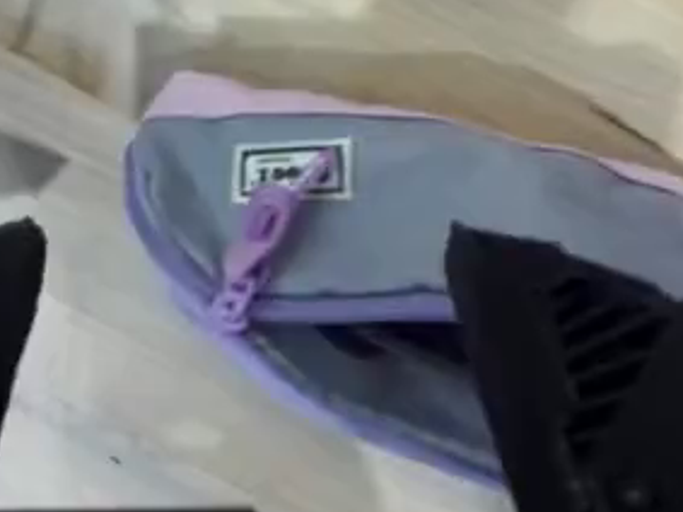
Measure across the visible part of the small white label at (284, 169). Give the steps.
True span: about 3.8 cm
Edge pixels: (234, 171), (350, 168)
Span in the image = sqrt((350 - 234)^2 + (171 - 168)^2) = 116 px
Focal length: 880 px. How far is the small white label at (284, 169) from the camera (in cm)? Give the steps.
Depth = focal length * true span / span in the image = 880 * 3.8 / 116 = 28.8 cm
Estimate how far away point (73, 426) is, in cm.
40.6
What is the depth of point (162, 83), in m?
0.339
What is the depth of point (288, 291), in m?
0.262
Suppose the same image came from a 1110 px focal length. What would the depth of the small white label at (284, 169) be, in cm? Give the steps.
Depth = focal length * true span / span in the image = 1110 * 3.8 / 116 = 36.4 cm
